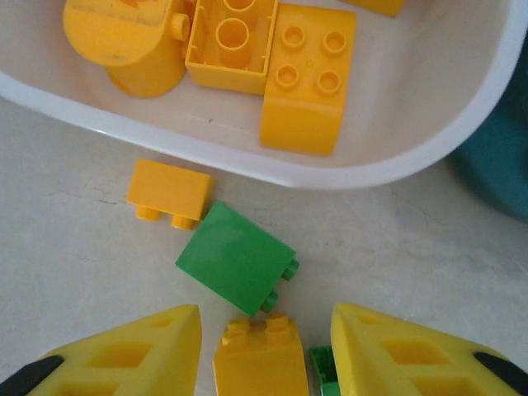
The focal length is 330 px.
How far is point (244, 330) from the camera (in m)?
0.13
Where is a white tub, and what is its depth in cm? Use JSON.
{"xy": [346, 176], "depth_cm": 8.0}
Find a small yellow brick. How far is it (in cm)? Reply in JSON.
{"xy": [168, 189], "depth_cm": 13.1}
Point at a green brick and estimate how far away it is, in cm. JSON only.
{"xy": [238, 257], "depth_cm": 12.9}
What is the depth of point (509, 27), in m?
0.08
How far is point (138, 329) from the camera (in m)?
0.07
